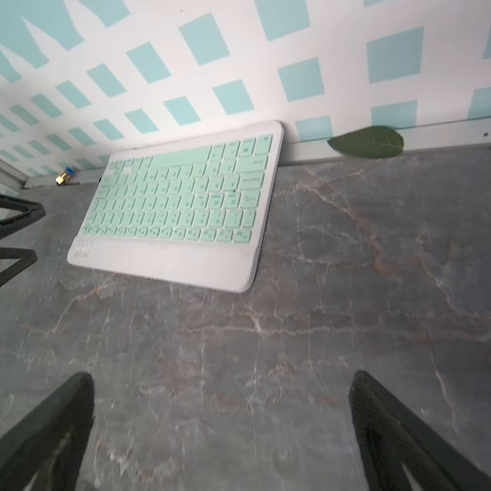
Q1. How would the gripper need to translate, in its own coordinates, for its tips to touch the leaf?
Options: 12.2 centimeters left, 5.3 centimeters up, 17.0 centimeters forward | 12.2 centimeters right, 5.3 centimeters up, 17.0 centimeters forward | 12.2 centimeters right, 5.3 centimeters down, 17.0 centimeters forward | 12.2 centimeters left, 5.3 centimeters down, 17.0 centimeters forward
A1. 12.2 centimeters right, 5.3 centimeters up, 17.0 centimeters forward

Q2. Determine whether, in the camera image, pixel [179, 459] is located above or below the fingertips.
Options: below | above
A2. below

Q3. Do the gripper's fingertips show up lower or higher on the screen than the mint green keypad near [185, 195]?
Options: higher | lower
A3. lower

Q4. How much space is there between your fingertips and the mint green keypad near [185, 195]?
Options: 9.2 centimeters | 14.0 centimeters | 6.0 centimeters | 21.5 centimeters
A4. 21.5 centimeters

